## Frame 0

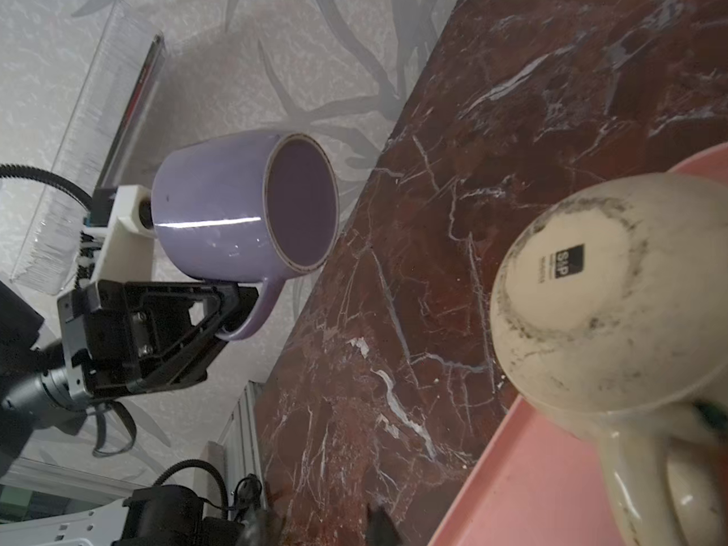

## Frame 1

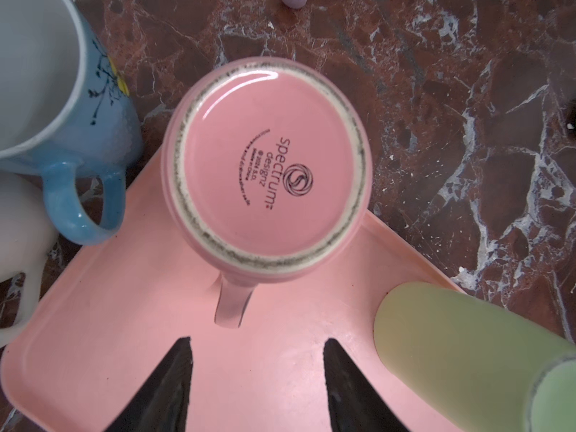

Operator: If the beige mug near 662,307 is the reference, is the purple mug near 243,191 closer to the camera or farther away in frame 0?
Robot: Farther
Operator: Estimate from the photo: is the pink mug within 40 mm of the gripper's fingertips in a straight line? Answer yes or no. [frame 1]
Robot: No
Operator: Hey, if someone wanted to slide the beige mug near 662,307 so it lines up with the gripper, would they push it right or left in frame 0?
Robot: Left
